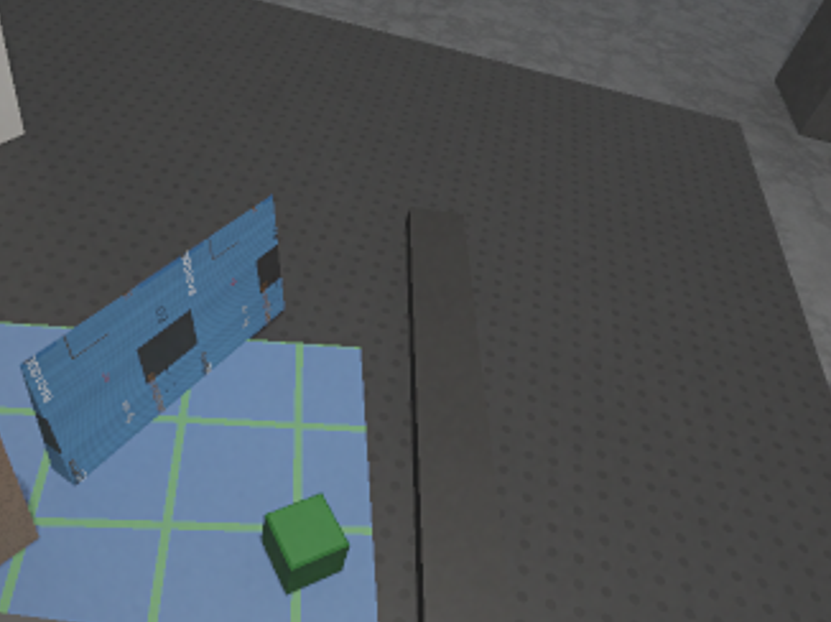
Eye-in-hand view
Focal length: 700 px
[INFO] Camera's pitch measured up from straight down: 47°
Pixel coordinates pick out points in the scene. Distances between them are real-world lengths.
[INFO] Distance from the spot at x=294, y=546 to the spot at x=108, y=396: 0.077 metres
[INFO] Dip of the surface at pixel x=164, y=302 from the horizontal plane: 79°
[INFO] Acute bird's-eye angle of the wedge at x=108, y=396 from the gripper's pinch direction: 58°
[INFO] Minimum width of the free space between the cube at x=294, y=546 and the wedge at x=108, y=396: 0.059 metres
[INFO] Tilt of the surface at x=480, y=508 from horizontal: 0°
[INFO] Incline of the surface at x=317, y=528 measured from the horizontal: 0°
